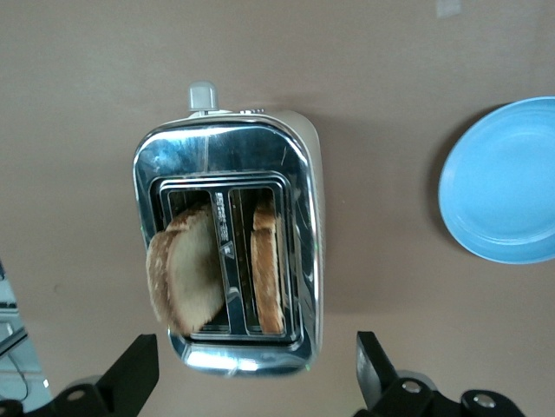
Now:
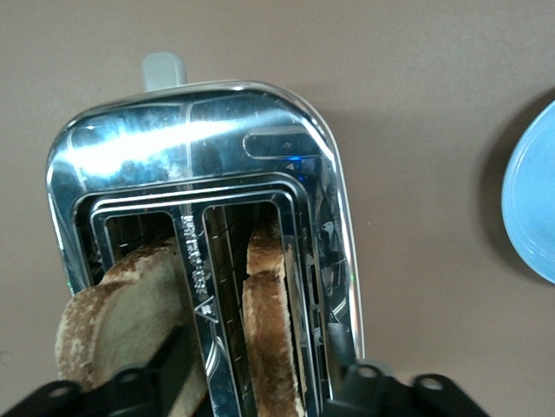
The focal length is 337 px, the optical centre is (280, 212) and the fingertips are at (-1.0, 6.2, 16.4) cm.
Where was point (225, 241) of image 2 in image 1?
[239, 209]
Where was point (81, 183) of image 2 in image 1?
[156, 170]
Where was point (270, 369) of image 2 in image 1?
[264, 279]
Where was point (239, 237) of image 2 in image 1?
[248, 208]
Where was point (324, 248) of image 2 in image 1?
[299, 217]
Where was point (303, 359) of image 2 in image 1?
[284, 281]
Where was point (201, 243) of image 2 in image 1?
[226, 210]
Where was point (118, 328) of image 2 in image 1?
[178, 256]
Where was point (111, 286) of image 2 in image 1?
[174, 232]
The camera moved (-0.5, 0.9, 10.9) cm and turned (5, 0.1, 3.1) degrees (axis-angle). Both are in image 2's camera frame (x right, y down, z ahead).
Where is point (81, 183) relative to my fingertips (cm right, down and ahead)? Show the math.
Same point in image 1: (156, 170)
Lens distortion: small
With the camera's turn undone = (156, 170) rotated by (-5, -0.1, -3.1) degrees = (155, 206)
Disparity in x = 155 - 81 = 74 px
Pixels from centre = 155 - 280 = -125 px
Depth = (focal length × move right - pixels from centre × move ahead) / disparity = (337 × (-0.5) - (-125) × 10.9) / 74 = (-168.5 - (-1362.5)) / 74 = 1194 / 74 = 16.1 cm
Right of the camera = (x - centre x) × depth / focal length = (81 - 280) × 16.1 / 337 = -9.5 cm
Down from the camera = (y - centre y) × depth / focal length = (183 - 212) × 16.1 / 337 = -1.4 cm
From the fingertips = (right, down, depth) - fingertips = (-9.5, -1.4, 16.1) - (-1.0, 6.2, 16.4) = (-8.5, -7.6, -0.3) cm
Between the fingers? no
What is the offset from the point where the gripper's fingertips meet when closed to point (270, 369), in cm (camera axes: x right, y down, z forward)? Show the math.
Same point in image 1: (264, 279)
Lens distortion: small
With the camera's turn undone = (264, 279) rotated by (-5, -0.1, -3.1) degrees = (268, 311)
Disparity in y = 311 - 369 = -58 px
Pixels from centre = 311 - 212 = 99 px
Depth = (focal length × move down - pixels from centre × move ahead) / disparity = (337 × 0.9 - 99 × 10.9) / (-58) = (303.3 - 1079.1) / (-58) = -775.8 / (-58) = 13.4 cm
Right of the camera = (x - centre x) × depth / focal length = (270 - 280) × 13.4 / 337 = -0.4 cm
Down from the camera = (y - centre y) × depth / focal length = (369 - 212) × 13.4 / 337 = 6.2 cm
From the fingertips = (right, down, depth) - fingertips = (-0.4, 6.2, 13.4) - (-1.0, 6.2, 16.4) = (0.6, 0.0, -3.0) cm
Between the fingers? maybe
